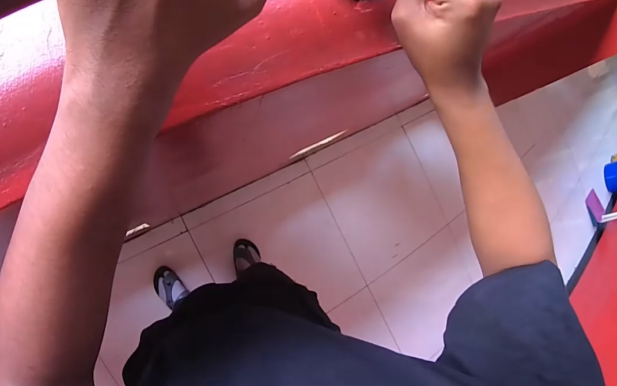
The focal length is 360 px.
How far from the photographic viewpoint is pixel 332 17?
250 mm

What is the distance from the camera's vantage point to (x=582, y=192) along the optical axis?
2320 mm

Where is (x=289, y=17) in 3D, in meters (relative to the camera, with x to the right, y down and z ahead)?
(-0.014, -0.127, 0.236)

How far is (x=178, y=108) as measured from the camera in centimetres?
19.9

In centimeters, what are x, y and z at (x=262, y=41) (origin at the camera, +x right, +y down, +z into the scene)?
(-3.2, -10.3, 22.6)

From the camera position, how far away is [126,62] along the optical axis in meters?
0.127

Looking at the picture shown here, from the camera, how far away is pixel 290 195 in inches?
59.34

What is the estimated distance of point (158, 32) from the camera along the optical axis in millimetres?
127

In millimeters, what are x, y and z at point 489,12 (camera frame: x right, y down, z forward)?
(126, -121, 199)

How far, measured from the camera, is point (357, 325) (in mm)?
1549

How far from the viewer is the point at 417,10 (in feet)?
0.735

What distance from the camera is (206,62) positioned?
21.1 centimetres
